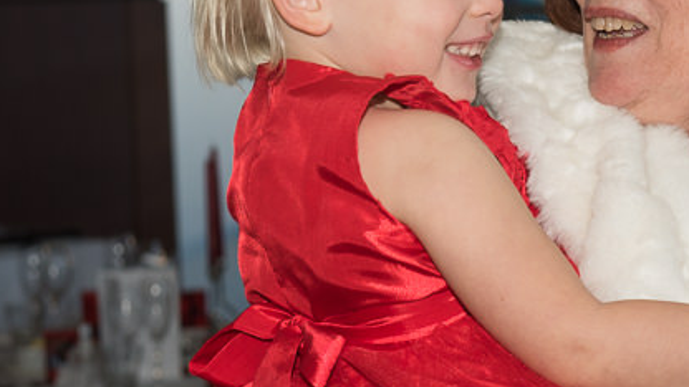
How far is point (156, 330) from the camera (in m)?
4.426
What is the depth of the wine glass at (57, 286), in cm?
488.7
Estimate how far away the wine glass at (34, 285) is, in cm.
487.5
